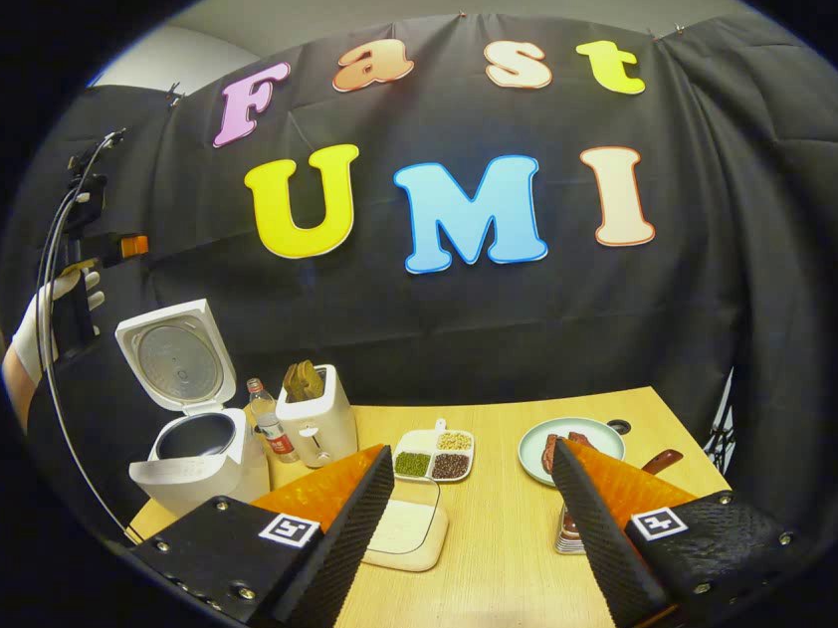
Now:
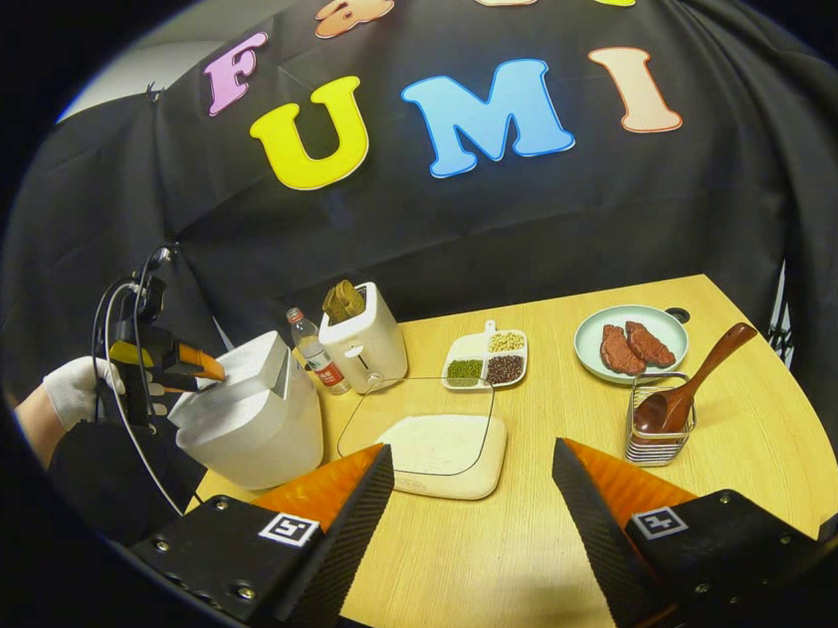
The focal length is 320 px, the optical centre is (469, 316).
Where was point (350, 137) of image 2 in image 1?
[337, 212]
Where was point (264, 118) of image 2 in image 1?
[260, 169]
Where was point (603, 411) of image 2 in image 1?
[539, 511]
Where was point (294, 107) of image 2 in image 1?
[290, 165]
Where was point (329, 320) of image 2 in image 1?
[287, 397]
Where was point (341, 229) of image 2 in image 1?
[311, 304]
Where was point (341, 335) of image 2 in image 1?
[298, 415]
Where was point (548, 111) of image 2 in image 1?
[529, 217]
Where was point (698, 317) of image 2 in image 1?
[638, 429]
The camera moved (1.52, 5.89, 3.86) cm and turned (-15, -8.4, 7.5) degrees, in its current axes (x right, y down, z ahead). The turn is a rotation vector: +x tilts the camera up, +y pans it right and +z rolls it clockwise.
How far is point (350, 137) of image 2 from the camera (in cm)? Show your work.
Same point in image 1: (337, 212)
Lens distortion: too large to triangulate
Depth ≈ 60.1 cm
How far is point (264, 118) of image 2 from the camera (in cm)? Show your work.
Same point in image 1: (260, 169)
Lens distortion: too large to triangulate
Depth ≈ 54.3 cm
